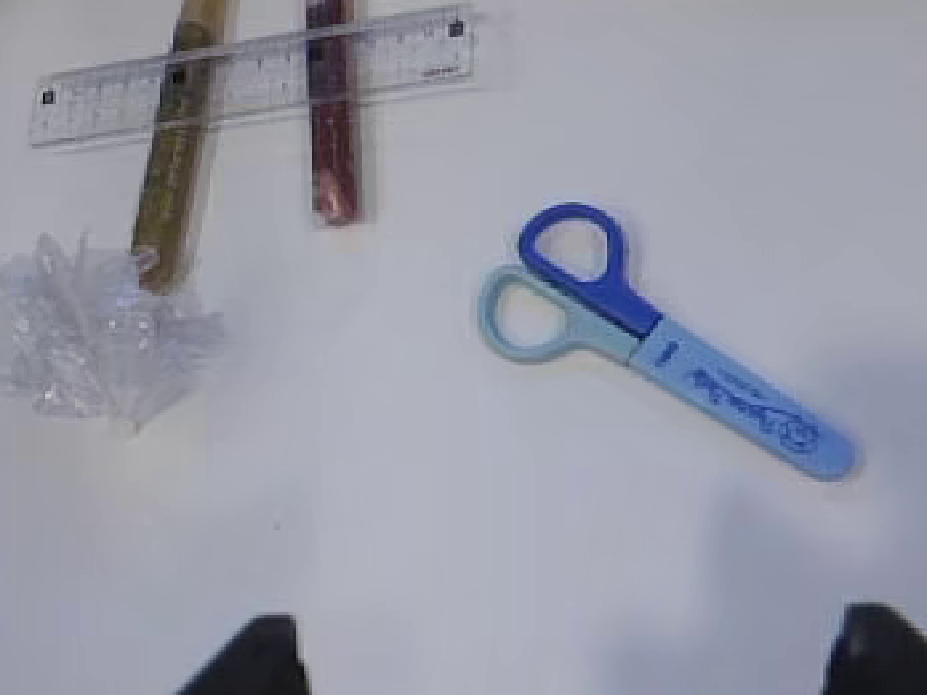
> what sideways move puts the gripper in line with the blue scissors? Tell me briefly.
Estimate: 2.1 cm to the right.
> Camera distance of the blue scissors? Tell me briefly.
Close to 38.2 cm.
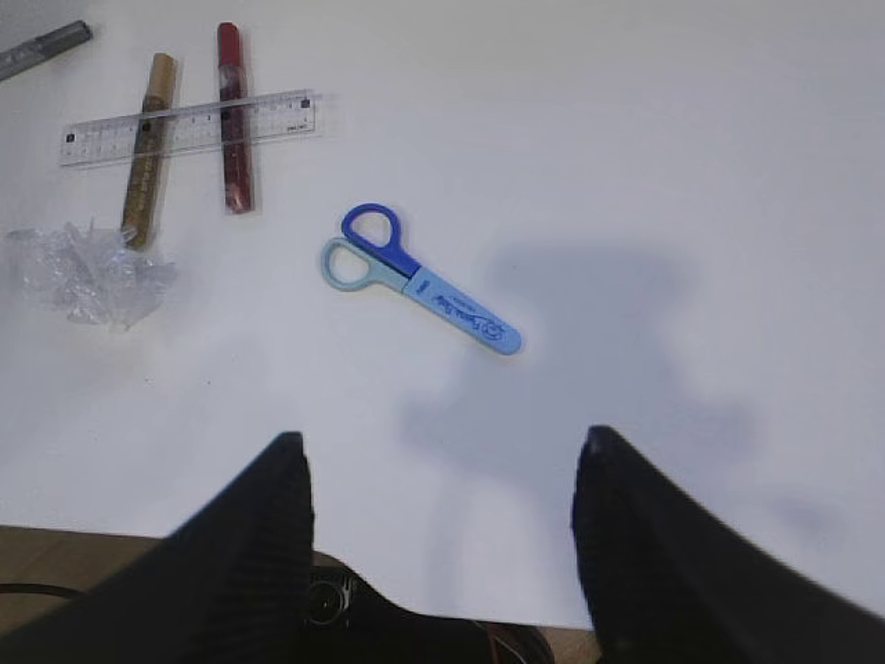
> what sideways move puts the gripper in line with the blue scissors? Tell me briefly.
Estimate: 1.9 cm to the left.
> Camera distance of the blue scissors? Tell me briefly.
Close to 37.0 cm.
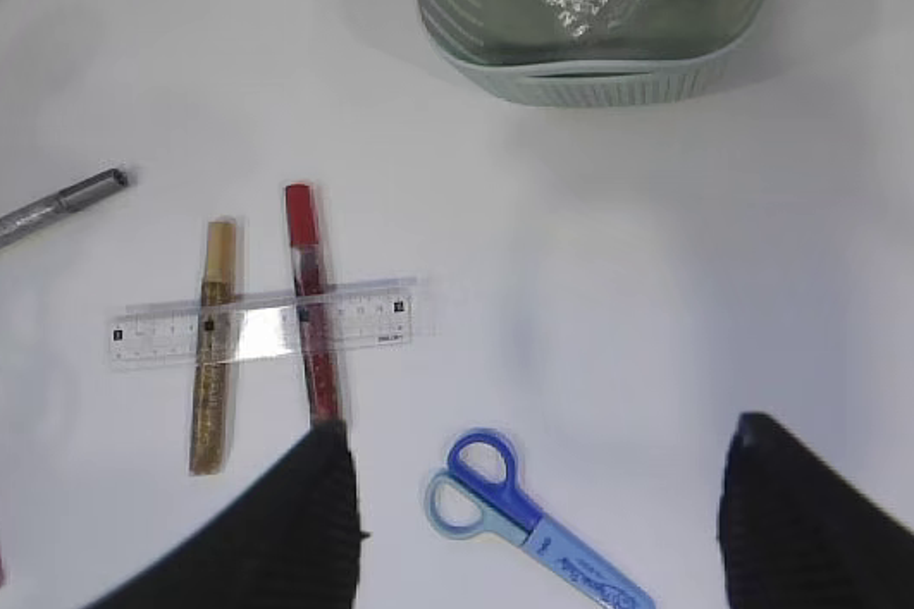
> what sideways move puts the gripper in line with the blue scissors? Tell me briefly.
Estimate: 0.8 cm to the left.
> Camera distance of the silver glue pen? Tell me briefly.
Close to 46.3 cm.
